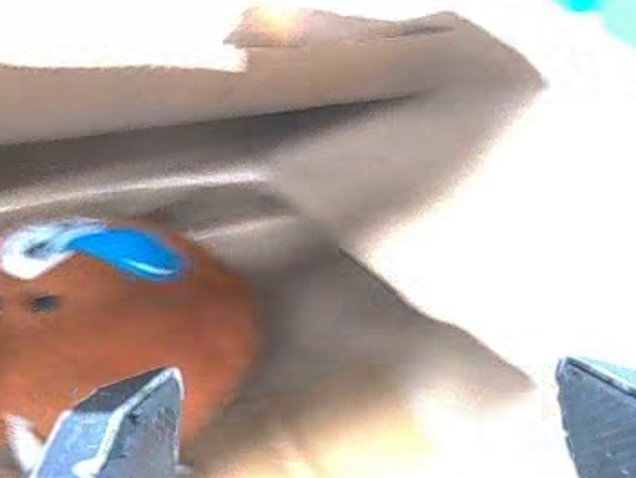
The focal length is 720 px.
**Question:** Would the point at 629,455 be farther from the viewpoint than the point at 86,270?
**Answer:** no

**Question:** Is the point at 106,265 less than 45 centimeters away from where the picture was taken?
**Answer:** yes

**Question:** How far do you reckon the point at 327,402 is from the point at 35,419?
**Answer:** Going straight from the point at 327,402 to the point at 35,419 covers 8.2 centimeters.

